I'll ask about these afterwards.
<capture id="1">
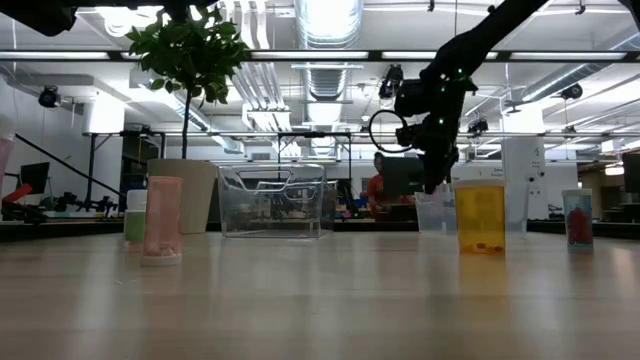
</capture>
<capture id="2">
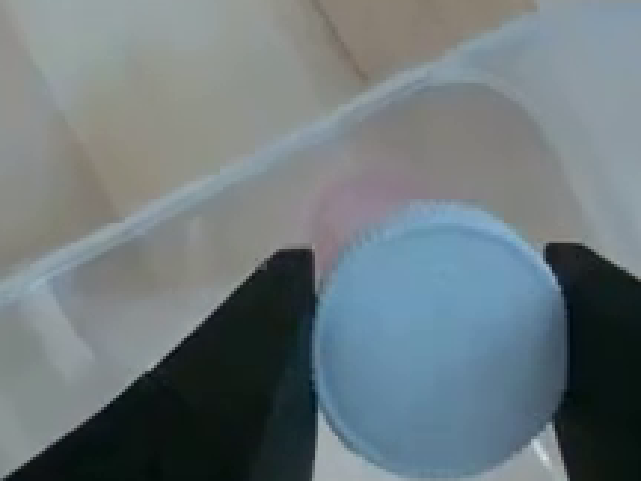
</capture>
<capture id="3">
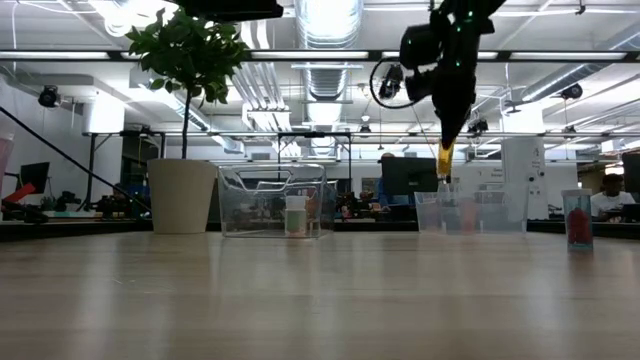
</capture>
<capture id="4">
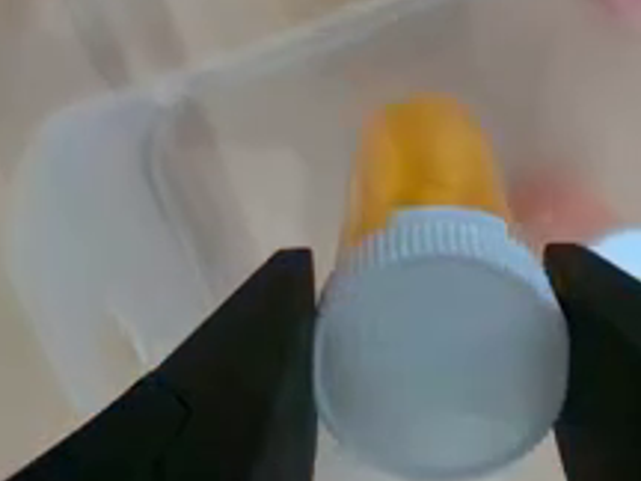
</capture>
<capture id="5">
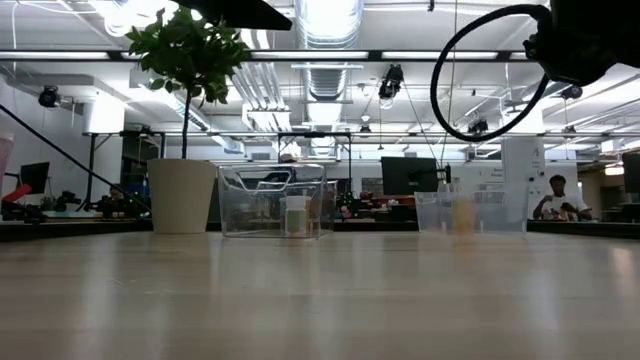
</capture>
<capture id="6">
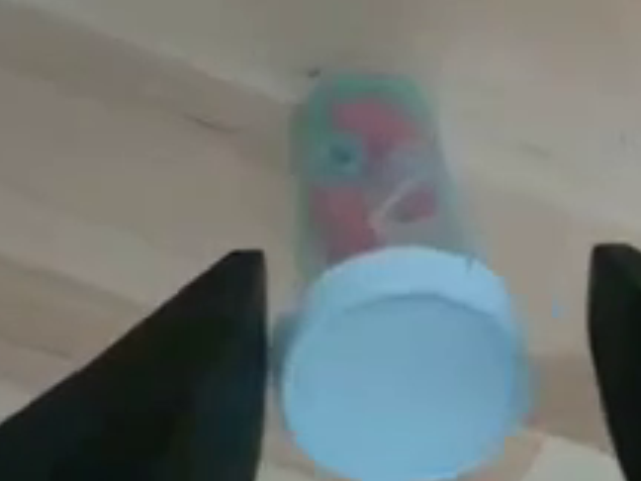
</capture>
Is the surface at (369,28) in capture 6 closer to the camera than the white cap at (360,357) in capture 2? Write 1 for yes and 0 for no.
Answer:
0
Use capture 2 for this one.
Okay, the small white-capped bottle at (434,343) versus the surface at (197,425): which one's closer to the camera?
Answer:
surface at (197,425)
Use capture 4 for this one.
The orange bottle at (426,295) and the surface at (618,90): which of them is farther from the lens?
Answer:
surface at (618,90)
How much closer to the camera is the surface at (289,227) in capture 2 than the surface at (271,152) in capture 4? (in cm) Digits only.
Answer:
7.0
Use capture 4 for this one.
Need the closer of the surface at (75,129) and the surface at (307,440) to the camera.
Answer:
surface at (307,440)
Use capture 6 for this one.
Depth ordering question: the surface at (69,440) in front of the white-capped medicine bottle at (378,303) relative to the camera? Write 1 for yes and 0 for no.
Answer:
1
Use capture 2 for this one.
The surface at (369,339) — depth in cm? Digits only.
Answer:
9.4
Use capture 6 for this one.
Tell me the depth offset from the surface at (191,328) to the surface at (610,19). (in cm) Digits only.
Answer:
6.2
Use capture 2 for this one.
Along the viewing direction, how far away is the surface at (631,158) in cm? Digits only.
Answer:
18.6
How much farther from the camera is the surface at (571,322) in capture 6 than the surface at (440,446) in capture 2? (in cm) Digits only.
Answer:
8.2
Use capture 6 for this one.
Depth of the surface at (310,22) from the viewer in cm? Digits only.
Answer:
15.2
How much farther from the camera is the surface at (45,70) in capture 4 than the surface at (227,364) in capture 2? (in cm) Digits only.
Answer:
17.3
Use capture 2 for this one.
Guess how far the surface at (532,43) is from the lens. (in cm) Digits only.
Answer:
18.1
